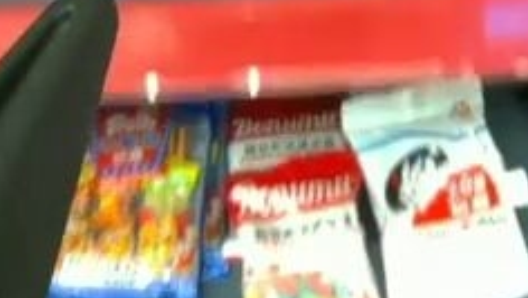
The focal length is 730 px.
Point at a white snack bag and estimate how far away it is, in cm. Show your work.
Pixel: (446, 193)
Opposite edges: (376, 218), (524, 182)
Size in pixels = √((524 − 376)² + (218 − 182)²) = 152 px
Real size ≈ 14.3 cm
Distance = focal length × real size / size in pixels = 730 × 14.3 / 152 = 68.7 cm
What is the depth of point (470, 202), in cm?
65.5
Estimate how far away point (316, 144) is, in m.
0.696
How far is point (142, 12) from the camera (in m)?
0.299
